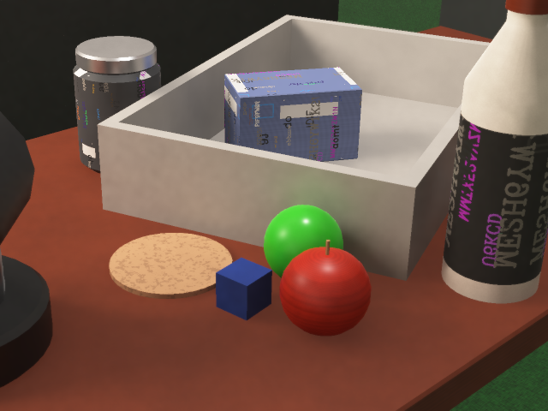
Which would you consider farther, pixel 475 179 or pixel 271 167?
pixel 271 167

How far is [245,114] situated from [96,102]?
129mm

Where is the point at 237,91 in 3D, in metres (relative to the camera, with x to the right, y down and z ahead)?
(-0.032, -0.101, 0.816)

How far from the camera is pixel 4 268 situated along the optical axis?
604 millimetres

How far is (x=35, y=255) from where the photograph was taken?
0.690 m

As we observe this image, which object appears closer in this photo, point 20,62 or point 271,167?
point 271,167

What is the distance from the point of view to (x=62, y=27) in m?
1.113

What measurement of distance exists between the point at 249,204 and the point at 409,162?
0.711 ft

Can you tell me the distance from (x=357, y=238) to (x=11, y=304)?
0.249 metres

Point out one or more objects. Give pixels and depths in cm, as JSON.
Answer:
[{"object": "coaster", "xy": [169, 265], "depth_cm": 67.3}, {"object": "block", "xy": [243, 288], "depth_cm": 60.9}]

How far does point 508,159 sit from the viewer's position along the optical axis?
59.7 cm

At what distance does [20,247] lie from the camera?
2.302 feet

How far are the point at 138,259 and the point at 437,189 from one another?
0.770 feet

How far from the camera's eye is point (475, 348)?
0.595 metres

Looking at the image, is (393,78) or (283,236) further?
(393,78)

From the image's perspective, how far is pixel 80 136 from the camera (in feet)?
2.688

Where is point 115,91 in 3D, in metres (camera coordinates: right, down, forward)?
(-0.134, -0.097, 0.780)

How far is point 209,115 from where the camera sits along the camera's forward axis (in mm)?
883
